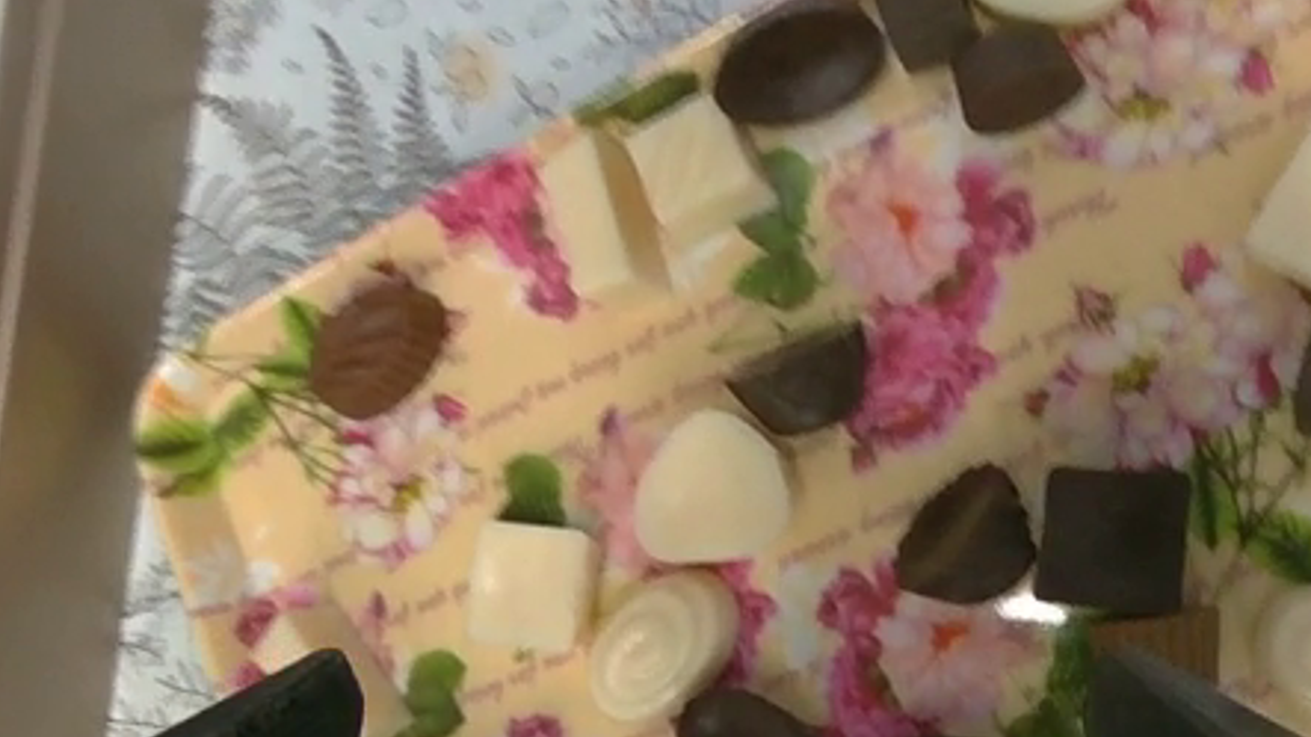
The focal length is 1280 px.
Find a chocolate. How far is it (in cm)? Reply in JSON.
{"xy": [969, 540], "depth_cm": 25.0}
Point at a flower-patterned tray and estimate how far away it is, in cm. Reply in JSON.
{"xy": [1084, 338], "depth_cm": 26.3}
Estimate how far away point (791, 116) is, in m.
0.28
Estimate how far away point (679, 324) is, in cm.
28.9
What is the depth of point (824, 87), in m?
0.27
